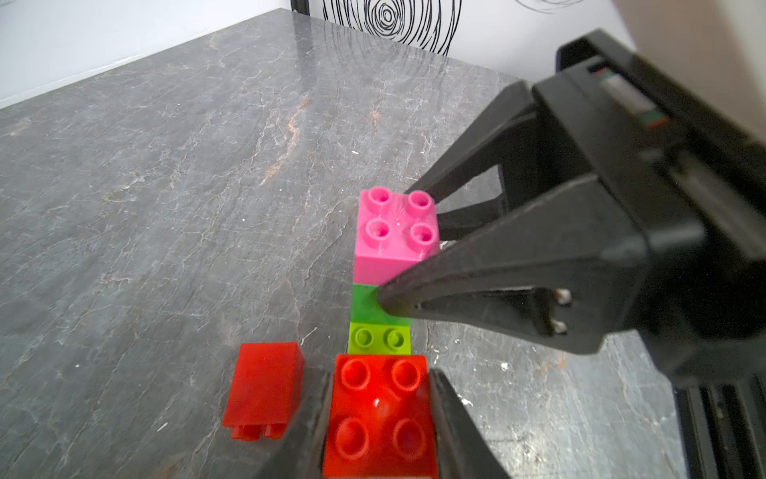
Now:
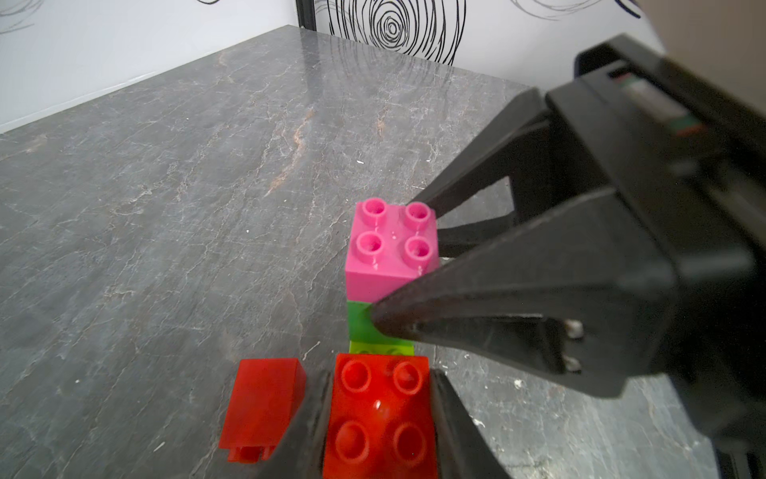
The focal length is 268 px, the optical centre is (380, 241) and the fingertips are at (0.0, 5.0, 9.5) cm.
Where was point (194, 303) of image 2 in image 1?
[192, 290]
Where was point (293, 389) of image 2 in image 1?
[292, 372]
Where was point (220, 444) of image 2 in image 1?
[223, 423]
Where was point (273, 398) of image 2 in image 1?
[272, 381]
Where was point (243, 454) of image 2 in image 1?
[246, 432]
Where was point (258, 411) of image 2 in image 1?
[258, 392]
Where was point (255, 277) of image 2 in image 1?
[252, 265]
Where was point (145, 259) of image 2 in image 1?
[140, 246]
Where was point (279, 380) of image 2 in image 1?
[279, 364]
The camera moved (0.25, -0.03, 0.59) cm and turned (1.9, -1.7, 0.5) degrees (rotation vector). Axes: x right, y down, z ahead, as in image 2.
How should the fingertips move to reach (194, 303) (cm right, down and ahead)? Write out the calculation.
Same point in image 1: (192, 290)
Lens distortion: small
Without the rotation = (192, 290) rotated by (-1.9, 1.7, -0.5) degrees = (203, 300)
Parallax in x = 203 - 194 = 9 px, too small to triangulate
Estimated depth ~ 20.1 cm
Right of the camera ~ -14.0 cm
Down from the camera ~ 4.3 cm
Offset = (right, down, depth) - fingertips = (-14.0, 4.3, 20.1) - (0.0, 5.0, 9.5) = (-14.0, -0.7, 10.6) cm
Between the fingers? no
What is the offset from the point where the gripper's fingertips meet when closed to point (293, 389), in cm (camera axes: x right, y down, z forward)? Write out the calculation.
Same point in image 1: (292, 372)
Lens distortion: small
Without the rotation = (292, 372) rotated by (-1.9, 1.7, -0.5) degrees = (301, 383)
Parallax in x = 301 - 293 = 8 px, too small to triangulate
Estimated depth ~ 14.3 cm
Right of the camera ~ -4.7 cm
Down from the camera ~ 7.4 cm
Offset = (right, down, depth) - fingertips = (-4.7, 7.4, 14.3) - (0.0, 5.0, 9.5) = (-4.7, 2.4, 4.8) cm
Between the fingers? no
